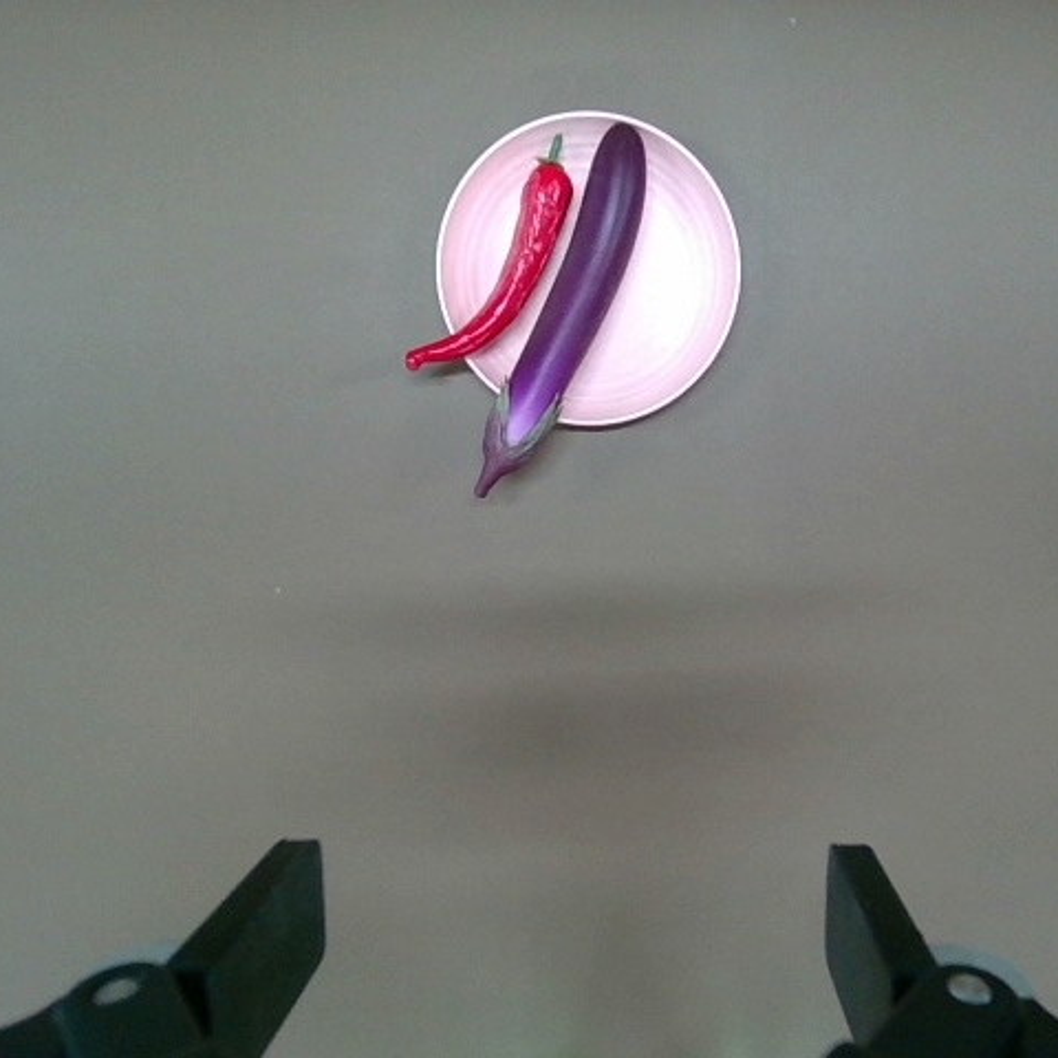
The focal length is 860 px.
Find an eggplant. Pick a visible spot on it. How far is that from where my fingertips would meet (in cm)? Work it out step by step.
Where the fingertips would meet: pixel (579, 861), depth ≈ 16.4 cm
Eggplant: pixel (525, 413), depth ≈ 53.7 cm
Ahead = object depth - fingertip depth = 53.7 - 16.4 = 37.3 cm
Right of the fingertips ≈ -5.7 cm
Down from the fingertips ≈ -14.1 cm
Straight-line distance = sqrt(ahead^2 + right^2 + down^2) = sqrt(37.3^2 + (-5.7)^2 + (-14.1)^2) = 40.3 cm
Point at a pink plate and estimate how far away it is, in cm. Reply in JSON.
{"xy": [662, 331], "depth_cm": 57.7}
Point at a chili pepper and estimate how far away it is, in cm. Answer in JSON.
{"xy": [549, 186], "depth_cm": 54.0}
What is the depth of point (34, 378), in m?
0.58
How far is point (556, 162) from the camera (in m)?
0.55
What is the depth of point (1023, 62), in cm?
55.8
